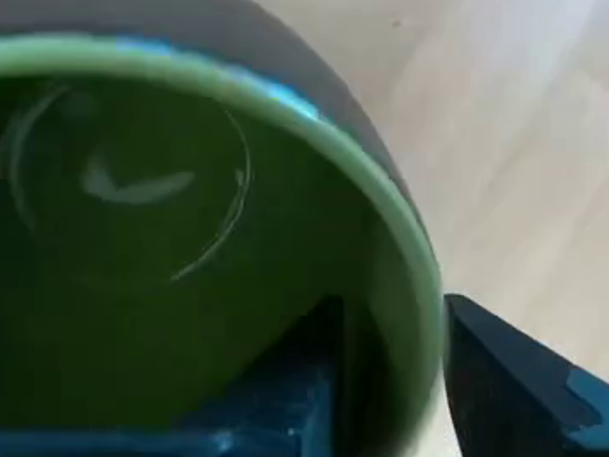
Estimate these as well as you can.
<question>Camera-wise, point (284, 171) or point (582, 185), which is closer?</question>
<answer>Point (284, 171)</answer>
<question>Camera-wise, point (260, 335) or point (101, 249), which is closer?</question>
<answer>Point (260, 335)</answer>
<question>Camera-wise, point (284, 225) or point (401, 393), which is closer?</question>
<answer>Point (401, 393)</answer>
<question>How far off is point (251, 270) from whoever took this picture in centimetres?</question>
<answer>15.6 cm</answer>
